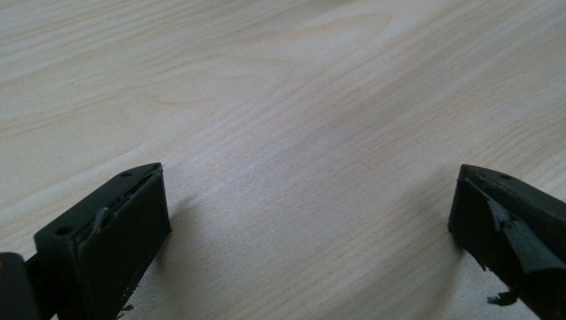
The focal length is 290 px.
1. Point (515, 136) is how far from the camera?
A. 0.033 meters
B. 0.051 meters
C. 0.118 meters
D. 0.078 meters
C.
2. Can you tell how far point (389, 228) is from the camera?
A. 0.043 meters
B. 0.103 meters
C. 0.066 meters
B.
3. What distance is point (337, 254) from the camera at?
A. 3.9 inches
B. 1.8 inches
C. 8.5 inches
A.
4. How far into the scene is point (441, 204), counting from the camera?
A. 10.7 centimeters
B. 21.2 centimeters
A.
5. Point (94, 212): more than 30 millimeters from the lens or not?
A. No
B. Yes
B.
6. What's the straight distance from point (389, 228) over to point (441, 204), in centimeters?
2.3 centimeters.
